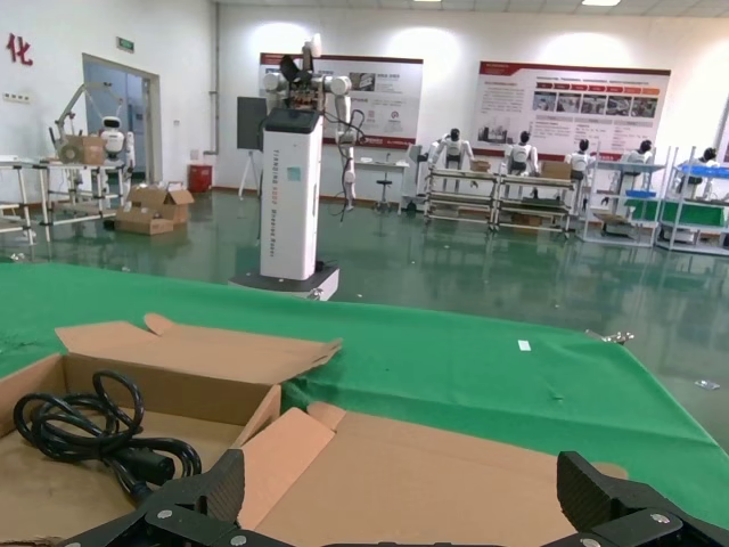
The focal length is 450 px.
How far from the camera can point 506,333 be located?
2.429 feet

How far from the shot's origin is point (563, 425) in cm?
49.8

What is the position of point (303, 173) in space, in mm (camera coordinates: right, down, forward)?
(-351, -566, 2472)

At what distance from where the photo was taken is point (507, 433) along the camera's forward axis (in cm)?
47.6

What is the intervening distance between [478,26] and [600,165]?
260.5 centimetres

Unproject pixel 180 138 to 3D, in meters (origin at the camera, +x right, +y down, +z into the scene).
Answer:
(-2.795, -2.064, 6.655)

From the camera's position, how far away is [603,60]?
615.6cm

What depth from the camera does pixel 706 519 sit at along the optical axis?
38.1cm

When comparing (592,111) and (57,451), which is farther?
(592,111)

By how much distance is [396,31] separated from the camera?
6447 millimetres

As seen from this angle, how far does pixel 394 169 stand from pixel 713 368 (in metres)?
4.93

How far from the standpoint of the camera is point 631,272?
4.50 m

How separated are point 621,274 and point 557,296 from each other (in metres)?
1.25

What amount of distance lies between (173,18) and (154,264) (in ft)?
14.40

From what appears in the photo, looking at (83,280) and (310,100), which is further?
(310,100)

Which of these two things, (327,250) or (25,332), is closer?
(25,332)

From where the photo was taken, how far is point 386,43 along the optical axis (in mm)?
6505

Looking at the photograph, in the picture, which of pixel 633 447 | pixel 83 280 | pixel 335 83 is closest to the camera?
pixel 633 447

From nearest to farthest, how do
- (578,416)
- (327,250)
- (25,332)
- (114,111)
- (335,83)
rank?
(578,416), (25,332), (335,83), (327,250), (114,111)

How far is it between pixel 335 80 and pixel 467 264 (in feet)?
7.80

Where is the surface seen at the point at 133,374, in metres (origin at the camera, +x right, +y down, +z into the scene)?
(-0.244, 0.103, 0.464)

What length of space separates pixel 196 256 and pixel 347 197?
1.88 metres

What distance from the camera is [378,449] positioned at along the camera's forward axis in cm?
42.0
